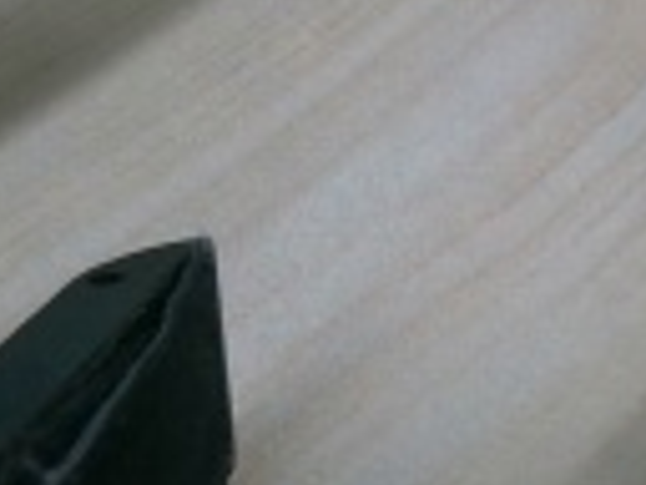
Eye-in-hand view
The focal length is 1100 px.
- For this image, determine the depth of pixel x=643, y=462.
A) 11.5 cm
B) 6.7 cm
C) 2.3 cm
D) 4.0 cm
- A) 11.5 cm
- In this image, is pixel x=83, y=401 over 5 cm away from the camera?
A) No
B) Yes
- B) Yes
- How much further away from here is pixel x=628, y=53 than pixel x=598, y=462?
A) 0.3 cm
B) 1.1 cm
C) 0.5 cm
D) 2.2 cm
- D) 2.2 cm
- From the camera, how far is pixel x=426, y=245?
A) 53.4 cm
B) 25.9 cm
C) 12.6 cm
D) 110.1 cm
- C) 12.6 cm
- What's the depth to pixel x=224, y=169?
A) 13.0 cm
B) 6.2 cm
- A) 13.0 cm
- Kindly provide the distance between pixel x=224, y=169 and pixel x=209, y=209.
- 0.5 cm
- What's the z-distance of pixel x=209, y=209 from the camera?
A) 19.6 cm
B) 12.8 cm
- B) 12.8 cm
